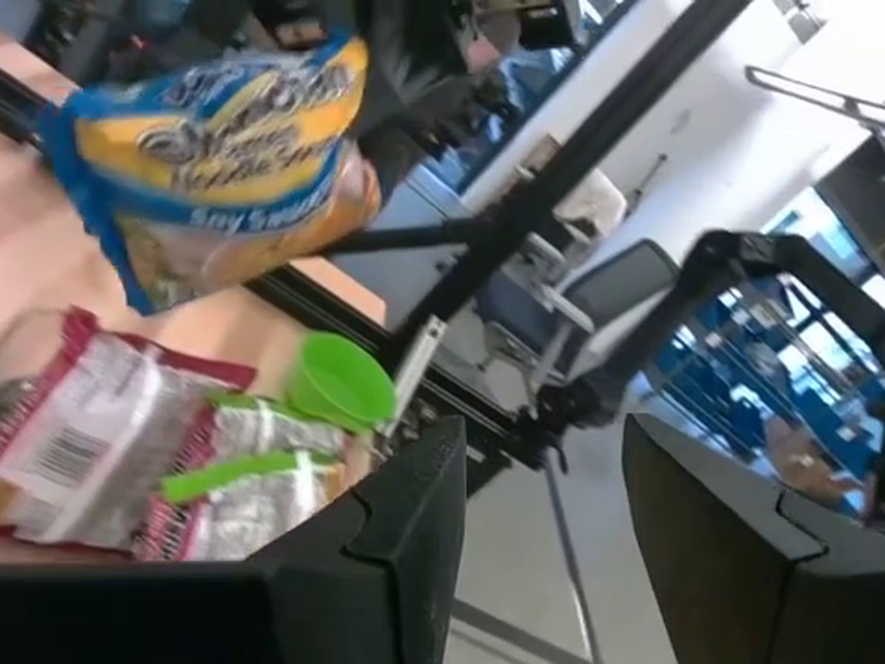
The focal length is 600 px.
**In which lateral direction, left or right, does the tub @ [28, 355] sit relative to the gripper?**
left

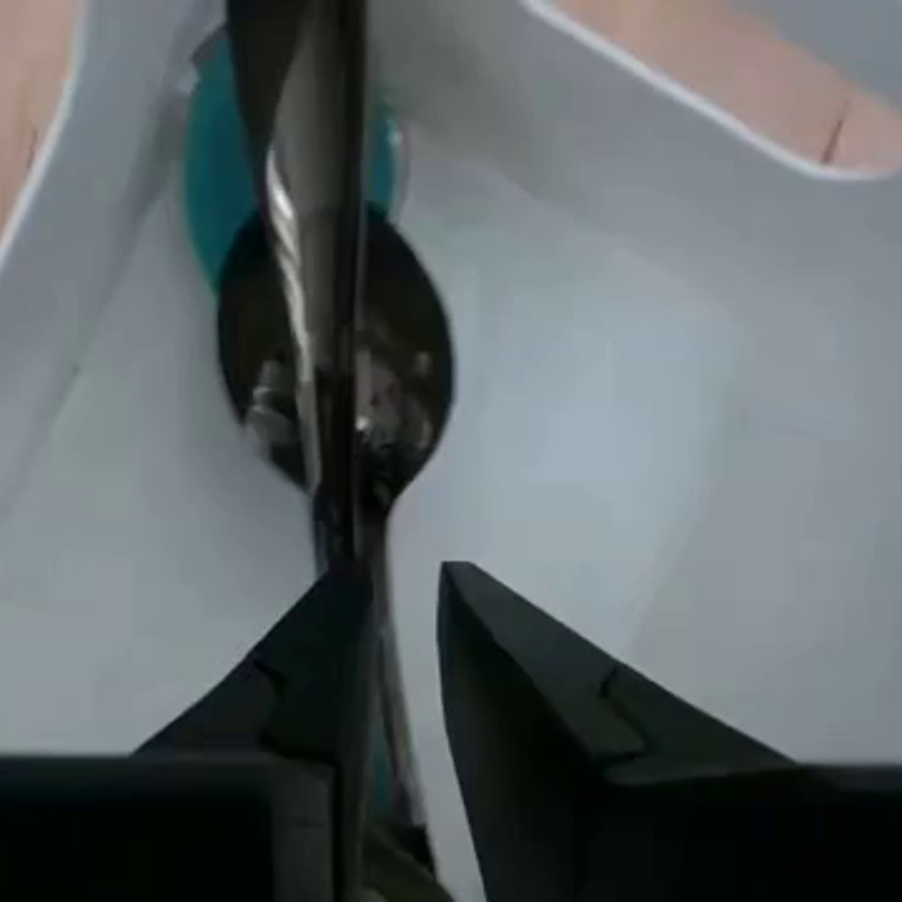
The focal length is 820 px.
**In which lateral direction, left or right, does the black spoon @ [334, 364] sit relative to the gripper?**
left

